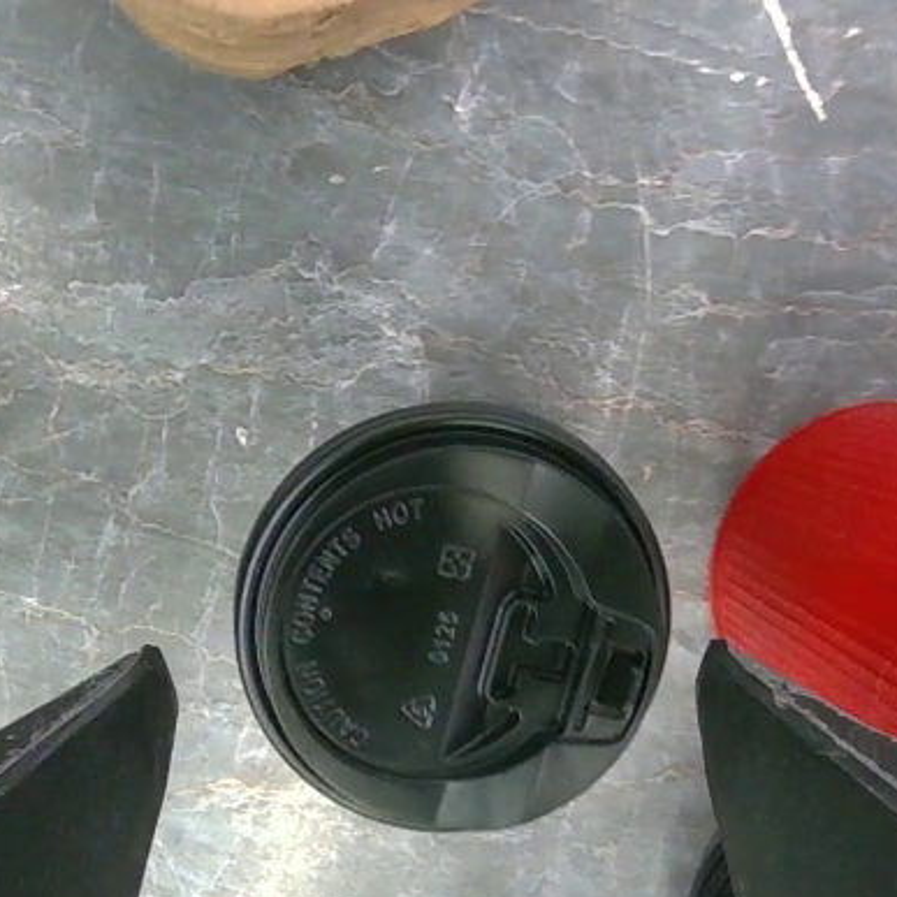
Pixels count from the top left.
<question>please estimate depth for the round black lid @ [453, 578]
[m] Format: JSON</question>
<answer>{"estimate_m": 0.193}</answer>
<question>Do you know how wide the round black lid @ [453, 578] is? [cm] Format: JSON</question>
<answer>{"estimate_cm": 8.4}</answer>
